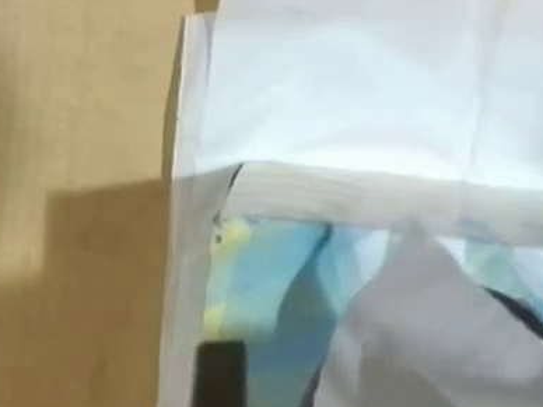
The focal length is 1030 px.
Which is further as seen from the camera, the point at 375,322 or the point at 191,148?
the point at 191,148

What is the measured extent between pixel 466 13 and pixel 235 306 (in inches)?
6.23

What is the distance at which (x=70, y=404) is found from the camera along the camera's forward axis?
0.36m

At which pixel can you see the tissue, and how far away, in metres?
(469, 397), 0.182 metres

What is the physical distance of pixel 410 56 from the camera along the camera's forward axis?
34.0cm

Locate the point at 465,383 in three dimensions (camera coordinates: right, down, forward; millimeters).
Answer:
(35, 33, 183)

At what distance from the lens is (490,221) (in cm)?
25.5

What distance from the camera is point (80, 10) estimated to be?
34.4 centimetres

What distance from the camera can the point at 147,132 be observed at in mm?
349

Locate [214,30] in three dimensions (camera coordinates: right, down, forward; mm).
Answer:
(-18, -55, 335)

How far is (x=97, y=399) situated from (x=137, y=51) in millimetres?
122

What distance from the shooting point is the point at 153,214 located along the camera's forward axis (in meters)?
0.35

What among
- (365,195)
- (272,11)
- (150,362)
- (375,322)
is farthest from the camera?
(150,362)

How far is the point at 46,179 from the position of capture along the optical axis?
0.35 metres

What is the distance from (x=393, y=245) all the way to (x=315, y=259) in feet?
0.06

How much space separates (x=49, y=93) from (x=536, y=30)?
161 millimetres

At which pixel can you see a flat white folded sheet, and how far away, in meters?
(357,34), 0.338 meters

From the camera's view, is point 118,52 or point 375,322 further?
point 118,52

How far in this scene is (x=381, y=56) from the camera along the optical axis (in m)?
0.34
